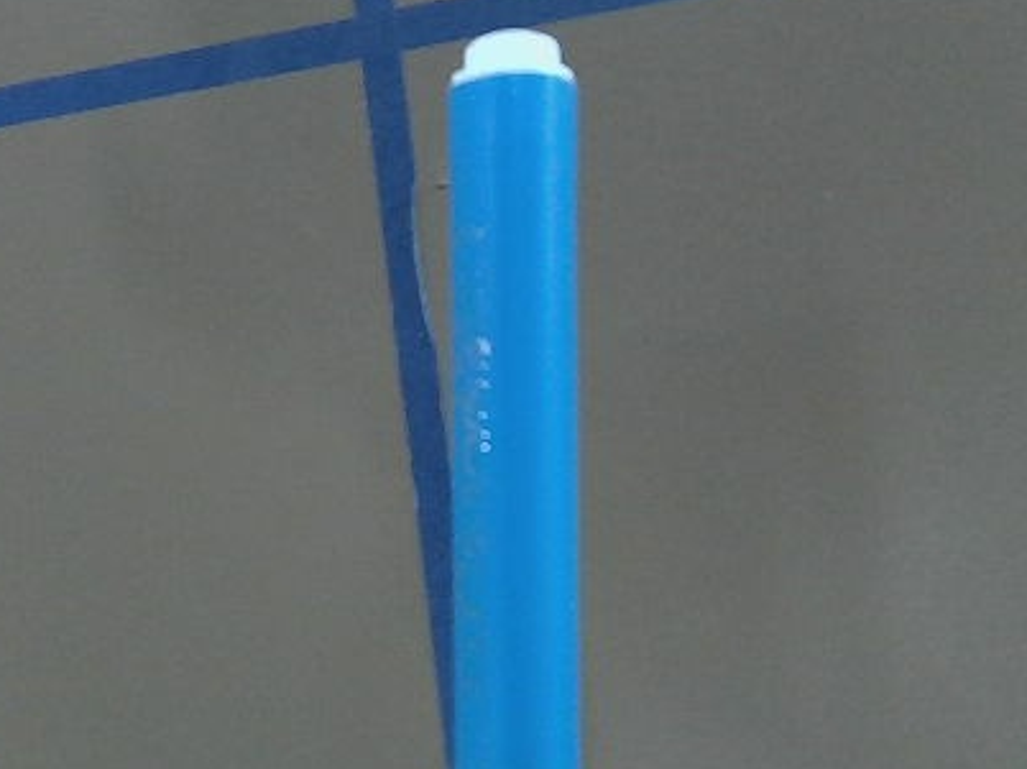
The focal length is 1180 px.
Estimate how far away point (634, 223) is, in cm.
27.8
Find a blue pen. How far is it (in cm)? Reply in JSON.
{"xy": [512, 100], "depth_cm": 12.3}
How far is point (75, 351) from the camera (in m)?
0.306
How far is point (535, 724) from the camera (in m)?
0.129
